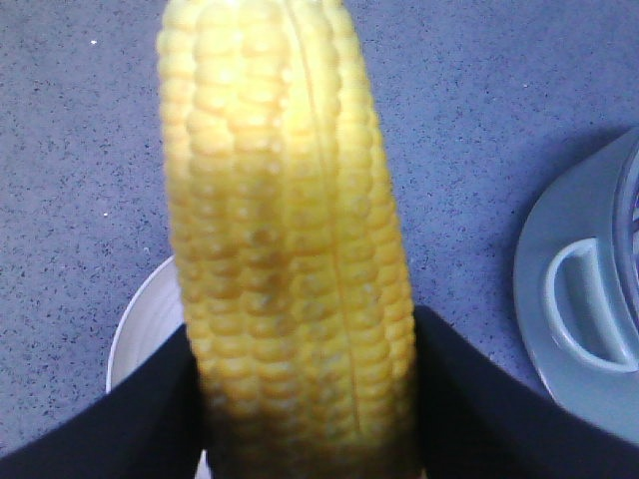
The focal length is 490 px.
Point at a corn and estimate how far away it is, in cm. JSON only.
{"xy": [287, 239], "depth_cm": 8.8}
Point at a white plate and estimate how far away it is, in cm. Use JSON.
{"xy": [152, 316], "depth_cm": 33.9}
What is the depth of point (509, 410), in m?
0.075
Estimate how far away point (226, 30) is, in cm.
8.6
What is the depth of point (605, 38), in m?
0.479
